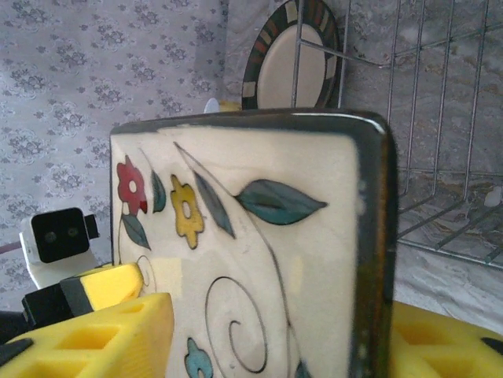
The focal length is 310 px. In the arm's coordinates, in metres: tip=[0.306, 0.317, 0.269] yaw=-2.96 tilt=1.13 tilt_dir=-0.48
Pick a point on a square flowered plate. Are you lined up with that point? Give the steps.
Square flowered plate: at (257, 216)
Spot straight below the gripper: (256, 305)
Offset right in the image: about 0.017 m
Offset up in the image: about 0.026 m
Image right, in the arm's axes = (cos(yaw), sin(yaw)) = (cos(-2.96), sin(-2.96)) = (-0.984, -0.181)
Image up, in the arm's axes = (-sin(yaw), cos(yaw)) = (0.181, -0.984)
Move = offset right * image right + offset up * image up = 0.017 * (-0.984, -0.181) + 0.026 * (0.181, -0.984) = (-0.012, -0.029) m
Goal = tip + move = (0.306, 0.317) + (-0.012, -0.029) = (0.294, 0.288) m
Length of the move = sqrt((-0.012)^2 + (-0.029)^2) = 0.031 m
Lined up (within 0.02 m)? 0.031 >= 0.02, so no
